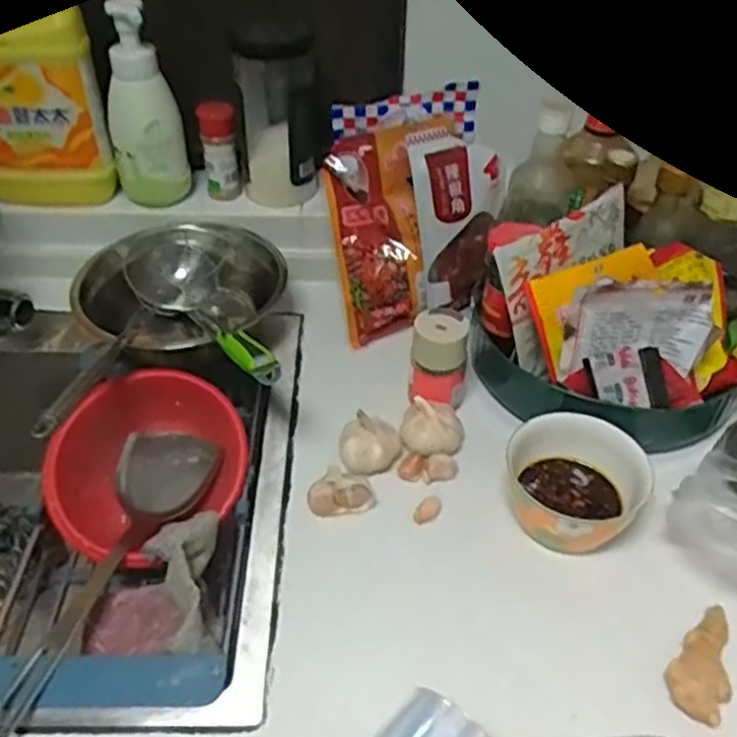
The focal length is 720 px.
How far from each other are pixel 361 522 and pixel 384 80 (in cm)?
43.6

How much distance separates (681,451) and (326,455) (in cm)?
33.2

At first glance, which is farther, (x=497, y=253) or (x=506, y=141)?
(x=506, y=141)

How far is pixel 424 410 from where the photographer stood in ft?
2.131

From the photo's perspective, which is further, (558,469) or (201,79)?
(201,79)

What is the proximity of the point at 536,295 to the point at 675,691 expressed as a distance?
0.301 m

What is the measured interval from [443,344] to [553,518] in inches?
7.14

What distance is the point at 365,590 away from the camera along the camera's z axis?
0.562 meters

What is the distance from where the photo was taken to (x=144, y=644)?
0.562 meters

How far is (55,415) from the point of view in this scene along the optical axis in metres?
0.565

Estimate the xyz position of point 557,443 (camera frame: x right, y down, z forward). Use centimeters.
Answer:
(15.5, 6.1, 59.4)

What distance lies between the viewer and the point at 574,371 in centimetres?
60.2

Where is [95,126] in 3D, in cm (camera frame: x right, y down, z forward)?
(-27.6, -24.5, 73.4)

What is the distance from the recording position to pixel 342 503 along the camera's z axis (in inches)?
23.97

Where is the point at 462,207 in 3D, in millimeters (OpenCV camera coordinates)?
(94, -161, 723)

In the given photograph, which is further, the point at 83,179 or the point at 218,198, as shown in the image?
the point at 218,198

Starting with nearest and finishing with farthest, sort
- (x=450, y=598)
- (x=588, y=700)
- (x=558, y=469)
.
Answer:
(x=588, y=700)
(x=450, y=598)
(x=558, y=469)

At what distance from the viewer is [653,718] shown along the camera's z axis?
0.486 m

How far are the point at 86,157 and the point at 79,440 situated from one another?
0.302 metres

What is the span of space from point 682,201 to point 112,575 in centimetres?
61.2

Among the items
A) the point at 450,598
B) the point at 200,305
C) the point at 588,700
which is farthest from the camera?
the point at 200,305

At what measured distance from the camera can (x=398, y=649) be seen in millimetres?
527

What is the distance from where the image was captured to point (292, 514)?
0.608 metres
